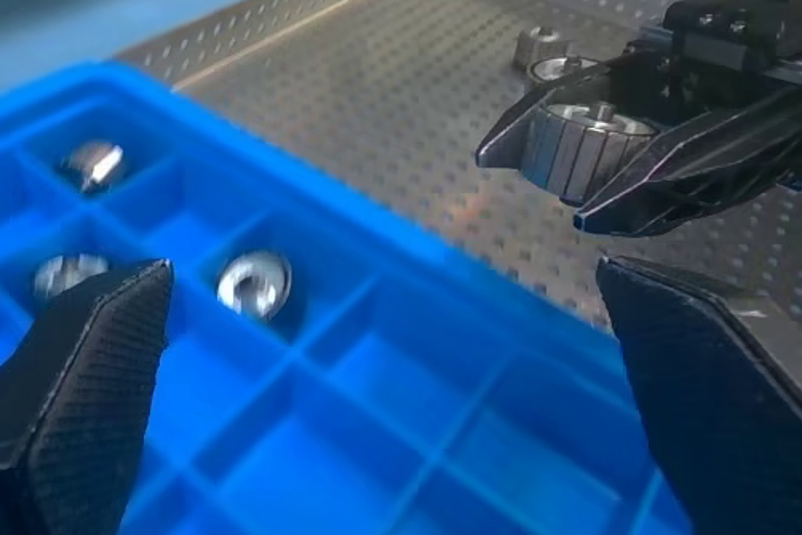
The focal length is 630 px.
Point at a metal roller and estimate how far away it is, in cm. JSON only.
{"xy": [580, 146], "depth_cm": 16.9}
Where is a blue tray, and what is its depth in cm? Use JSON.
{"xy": [403, 465], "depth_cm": 19.7}
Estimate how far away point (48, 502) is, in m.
0.06
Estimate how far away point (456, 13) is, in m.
0.52
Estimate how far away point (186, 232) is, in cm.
29.0
